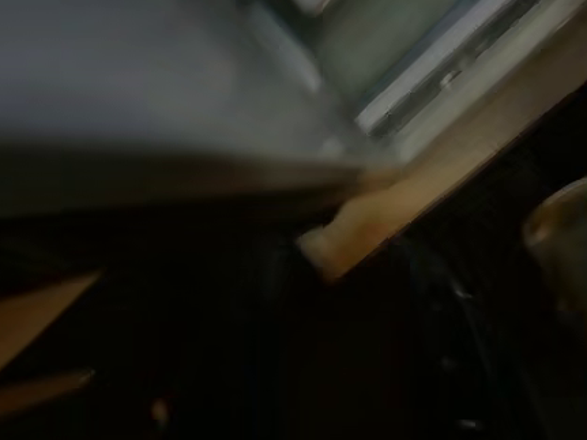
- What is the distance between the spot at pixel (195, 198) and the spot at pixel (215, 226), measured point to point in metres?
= 0.016
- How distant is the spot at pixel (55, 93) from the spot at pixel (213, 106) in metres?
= 0.035
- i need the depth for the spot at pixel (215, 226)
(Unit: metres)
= 0.106
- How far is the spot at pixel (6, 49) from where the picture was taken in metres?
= 0.082
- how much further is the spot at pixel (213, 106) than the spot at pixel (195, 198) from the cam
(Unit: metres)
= 0.021
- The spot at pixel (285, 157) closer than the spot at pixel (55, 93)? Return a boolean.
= false
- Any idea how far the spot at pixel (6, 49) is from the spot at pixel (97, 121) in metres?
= 0.016
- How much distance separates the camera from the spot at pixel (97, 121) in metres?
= 0.085
